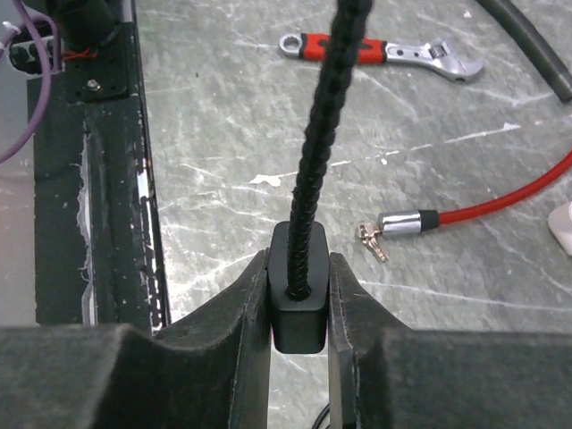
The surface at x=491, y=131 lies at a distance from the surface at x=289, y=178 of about 24.8 cm.
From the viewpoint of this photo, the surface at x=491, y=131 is 44.3 cm away.
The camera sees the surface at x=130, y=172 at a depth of 44.4 cm.
